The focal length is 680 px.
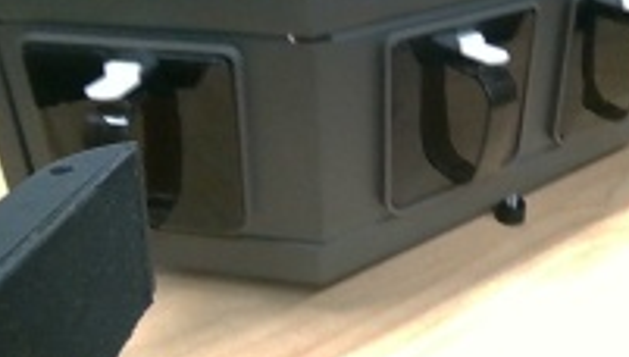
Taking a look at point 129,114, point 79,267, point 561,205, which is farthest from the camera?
point 561,205

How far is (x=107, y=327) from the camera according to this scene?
0.091m

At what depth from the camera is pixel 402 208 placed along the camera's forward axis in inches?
12.28

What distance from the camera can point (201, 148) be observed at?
27.7 centimetres

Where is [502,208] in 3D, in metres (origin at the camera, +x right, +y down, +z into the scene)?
(0.103, 0.016, 0.366)

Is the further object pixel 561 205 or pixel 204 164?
pixel 561 205

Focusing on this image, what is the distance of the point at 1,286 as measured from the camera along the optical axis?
0.067m

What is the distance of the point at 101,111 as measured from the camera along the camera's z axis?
0.820 feet

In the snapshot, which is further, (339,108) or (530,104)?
(530,104)

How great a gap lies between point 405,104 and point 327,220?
0.194ft

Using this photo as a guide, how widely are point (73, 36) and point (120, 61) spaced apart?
0.072 ft

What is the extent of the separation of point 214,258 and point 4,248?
0.796ft

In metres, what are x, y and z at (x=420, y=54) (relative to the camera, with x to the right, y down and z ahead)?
(0.044, -0.051, 0.274)

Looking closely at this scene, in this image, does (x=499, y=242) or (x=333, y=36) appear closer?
(x=333, y=36)

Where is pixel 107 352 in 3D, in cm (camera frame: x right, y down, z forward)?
(-2.6, 2.2, 9.1)

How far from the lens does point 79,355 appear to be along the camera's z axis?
0.273 feet

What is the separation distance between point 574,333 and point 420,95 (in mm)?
128

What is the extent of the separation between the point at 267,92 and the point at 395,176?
2.85 inches

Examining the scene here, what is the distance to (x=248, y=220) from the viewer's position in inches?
11.68

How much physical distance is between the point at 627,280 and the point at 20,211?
31.6cm

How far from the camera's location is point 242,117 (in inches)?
10.64

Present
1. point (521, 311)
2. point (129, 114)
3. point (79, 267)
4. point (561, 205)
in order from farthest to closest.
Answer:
1. point (561, 205)
2. point (521, 311)
3. point (129, 114)
4. point (79, 267)

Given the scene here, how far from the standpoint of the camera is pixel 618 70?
332 millimetres
